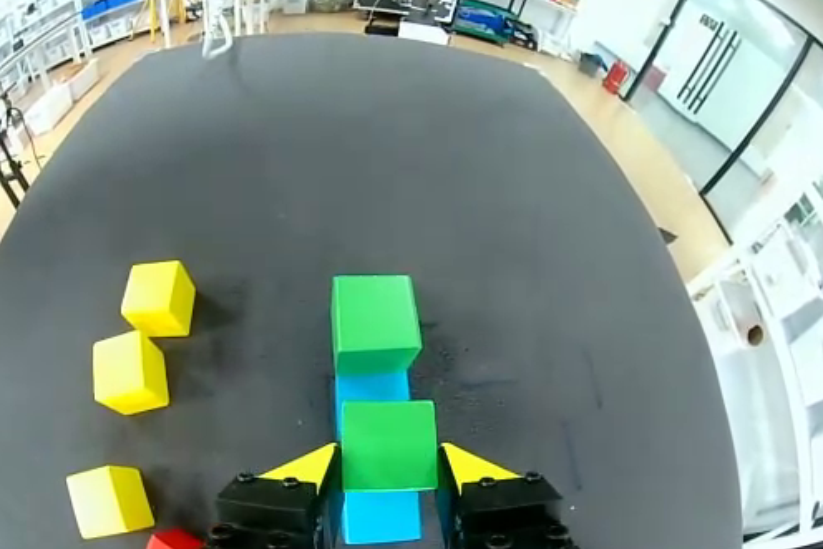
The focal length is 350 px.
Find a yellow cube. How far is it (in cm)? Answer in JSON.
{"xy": [161, 292], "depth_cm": 14.1}
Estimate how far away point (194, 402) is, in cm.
15.1
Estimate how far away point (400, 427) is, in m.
0.105
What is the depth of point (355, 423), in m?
0.104
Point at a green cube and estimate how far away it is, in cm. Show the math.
Location: (389, 448)
Endpoints: (342, 446), (437, 446)
Size in the image = 437 - 342 = 95 px
Actual size ≈ 2.9 cm
Depth = focal length × actual size / size in the image = 350 × 2.9 / 95 = 10.7 cm
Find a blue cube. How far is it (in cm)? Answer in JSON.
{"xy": [379, 516], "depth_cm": 11.9}
